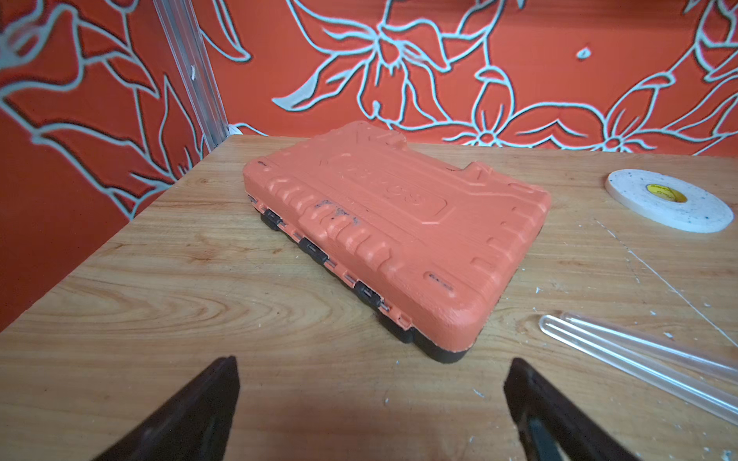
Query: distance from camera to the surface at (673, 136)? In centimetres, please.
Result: 46.3
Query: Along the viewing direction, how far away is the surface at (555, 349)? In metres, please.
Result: 0.194
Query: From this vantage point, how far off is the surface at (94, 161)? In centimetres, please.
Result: 30.2
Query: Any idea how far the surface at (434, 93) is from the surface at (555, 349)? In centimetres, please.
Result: 39.9
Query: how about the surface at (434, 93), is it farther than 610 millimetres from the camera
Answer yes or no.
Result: No
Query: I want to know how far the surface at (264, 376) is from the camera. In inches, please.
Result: 7.2
